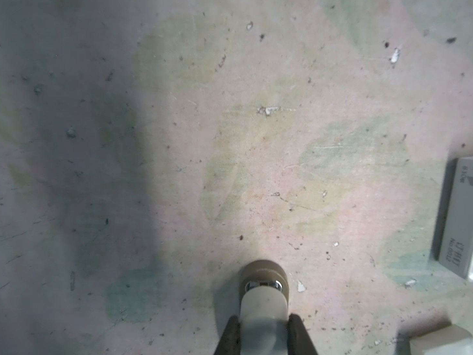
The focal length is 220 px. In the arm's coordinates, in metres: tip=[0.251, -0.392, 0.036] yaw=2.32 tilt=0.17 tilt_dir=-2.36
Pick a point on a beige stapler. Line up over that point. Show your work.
Beige stapler: pixel (263, 290)
Going straight down, the gripper lands at: (261, 324)
Gap right in the image ≈ 0.002 m
Gap up in the image ≈ 0.009 m
Image right, in the arm's axes = (cos(yaw), sin(yaw)) = (cos(2.32), sin(2.32)) = (-0.681, 0.732)
Image up, in the arm's axes = (-sin(yaw), cos(yaw)) = (-0.732, -0.681)
Move = gap right · image right + gap up · image up = 0.002 · (-0.681, 0.732) + 0.009 · (-0.732, -0.681) = (-0.008, -0.005) m
New position = tip + move = (0.251, -0.392) + (-0.008, -0.005) = (0.243, -0.397) m
Distance to move = √((-0.008)² + (-0.005)²) = 0.009 m
Already lined up (within 0.02 m)? 0.009 < 0.02, so yes
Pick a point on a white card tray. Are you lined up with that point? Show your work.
White card tray: pixel (445, 351)
Going straight down, the gripper lands at: (261, 324)
Gap right in the image ≈ 0.103 m
Gap up in the image ≈ -0.034 m
Image right, in the arm's axes = (cos(yaw), sin(yaw)) = (cos(2.32), sin(2.32)) = (-0.681, 0.732)
Image up, in the arm's axes = (-sin(yaw), cos(yaw)) = (-0.732, -0.681)
Move = gap right · image right + gap up · image up = 0.103 · (-0.681, 0.732) + (-0.034) · (-0.732, -0.681) = (-0.045, 0.099) m
New position = tip + move = (0.251, -0.392) + (-0.045, 0.099) = (0.206, -0.293) m
Distance to move = √((-0.045)² + 0.099²) = 0.109 m
Lined up (within 0.02 m)? 0.109 ≥ 0.02, so no
